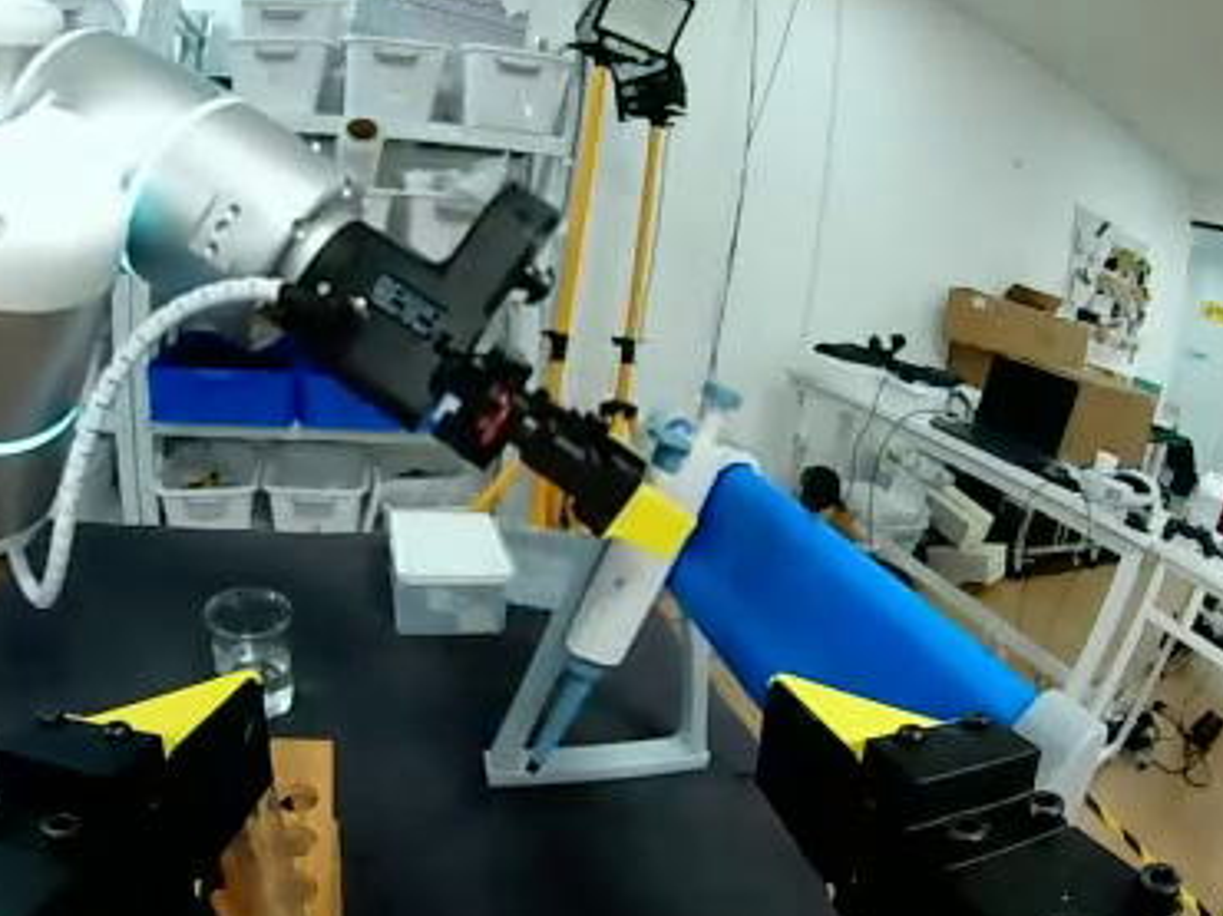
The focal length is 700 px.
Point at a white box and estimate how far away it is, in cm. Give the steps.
Pixel: (451, 560)
Edges: (394, 572), (510, 572)
Size in the image = 510 − 394 = 116 px
Physical size ≈ 10.2 cm
Distance from the camera = focal length × physical size ÷ size in the image = 700 × 10.2 ÷ 116 = 61.6 cm
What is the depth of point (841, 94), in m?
2.466
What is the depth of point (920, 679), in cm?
17.2
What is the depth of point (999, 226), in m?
2.856
